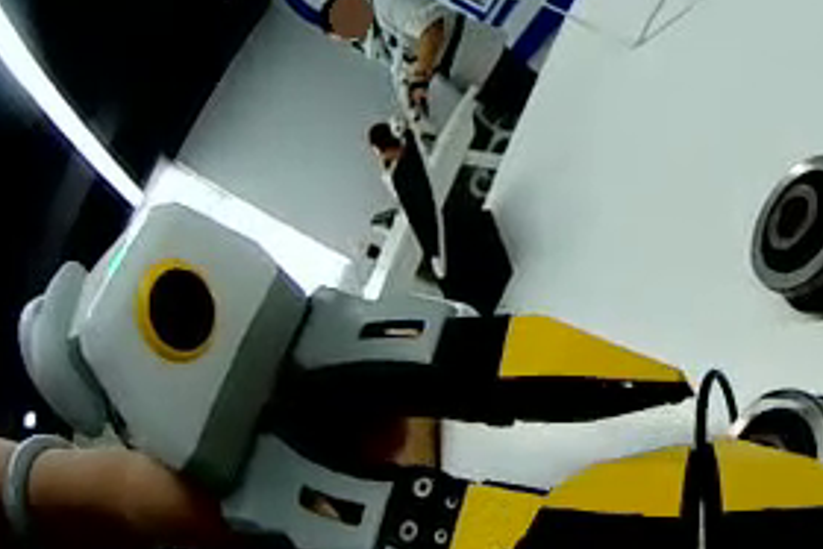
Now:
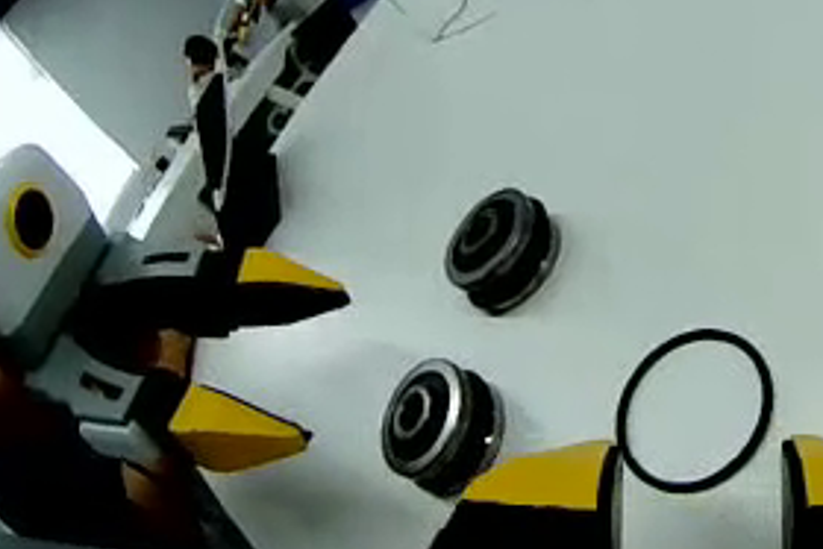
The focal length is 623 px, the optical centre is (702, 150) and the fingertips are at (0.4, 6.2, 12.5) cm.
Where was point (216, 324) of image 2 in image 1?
[486, 414]
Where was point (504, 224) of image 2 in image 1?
out of view
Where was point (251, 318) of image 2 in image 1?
[537, 413]
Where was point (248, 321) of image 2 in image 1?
[533, 416]
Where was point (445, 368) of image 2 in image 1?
[795, 400]
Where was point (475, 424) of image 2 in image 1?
out of view
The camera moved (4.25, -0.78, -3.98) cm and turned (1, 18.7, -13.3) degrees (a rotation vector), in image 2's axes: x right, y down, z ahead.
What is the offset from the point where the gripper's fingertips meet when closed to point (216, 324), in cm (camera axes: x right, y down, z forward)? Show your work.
In image 1: (486, 414)
Lens distortion: too large to triangulate
Estimated depth ≈ 18.2 cm
Right of the camera ≈ -19.0 cm
Down from the camera ≈ 6.8 cm
From the fingertips = (right, down, depth) − fingertips = (-19.0, 6.8, 18.2) − (0.4, 6.2, 12.5) = (-19.4, 0.6, 5.7) cm
Is that point where the fingertips would close? no
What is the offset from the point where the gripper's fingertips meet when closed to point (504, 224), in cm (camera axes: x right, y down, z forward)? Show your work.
In image 1: out of view, so can't triangulate
Estimated depth ≈ 20.4 cm
Right of the camera ≈ -6.8 cm
Down from the camera ≈ 2.5 cm
From the fingertips = (right, down, depth) − fingertips = (-6.8, 2.5, 20.4) − (0.4, 6.2, 12.5) = (-7.2, -3.7, 7.9) cm
Is that point where the fingertips would close? no
